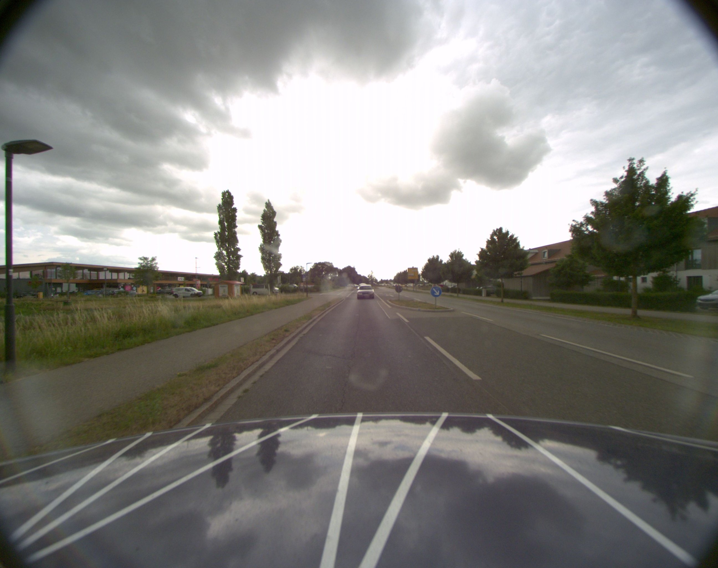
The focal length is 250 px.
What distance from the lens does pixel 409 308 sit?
14.7 meters

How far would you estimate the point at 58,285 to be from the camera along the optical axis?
60.7 metres

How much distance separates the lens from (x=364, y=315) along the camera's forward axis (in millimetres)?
12954

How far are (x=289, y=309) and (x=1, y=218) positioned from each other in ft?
43.8

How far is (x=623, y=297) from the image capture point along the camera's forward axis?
18302mm

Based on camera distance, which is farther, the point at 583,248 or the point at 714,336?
the point at 583,248

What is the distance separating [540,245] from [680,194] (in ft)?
179

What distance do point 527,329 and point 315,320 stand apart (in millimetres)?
8052

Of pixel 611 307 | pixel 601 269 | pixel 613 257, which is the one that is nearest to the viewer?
pixel 613 257

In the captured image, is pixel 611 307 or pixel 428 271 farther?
pixel 428 271

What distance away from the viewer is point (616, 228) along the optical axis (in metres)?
11.7

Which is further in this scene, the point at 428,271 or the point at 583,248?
the point at 428,271

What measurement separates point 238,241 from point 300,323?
3872 cm

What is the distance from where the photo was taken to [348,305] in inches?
754

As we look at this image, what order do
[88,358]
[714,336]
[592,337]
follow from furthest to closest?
1. [714,336]
2. [592,337]
3. [88,358]

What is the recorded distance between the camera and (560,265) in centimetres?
2814

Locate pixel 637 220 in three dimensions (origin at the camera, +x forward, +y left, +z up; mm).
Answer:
(10492, -11536, 2758)

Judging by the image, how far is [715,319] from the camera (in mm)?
12110

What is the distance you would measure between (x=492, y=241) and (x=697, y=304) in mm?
12863

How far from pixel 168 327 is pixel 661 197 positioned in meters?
20.5

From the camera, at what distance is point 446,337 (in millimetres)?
7364

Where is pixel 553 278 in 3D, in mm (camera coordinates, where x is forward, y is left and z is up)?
(28225, -21599, 892)

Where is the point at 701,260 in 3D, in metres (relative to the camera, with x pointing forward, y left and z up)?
(25.93, -35.05, 2.70)
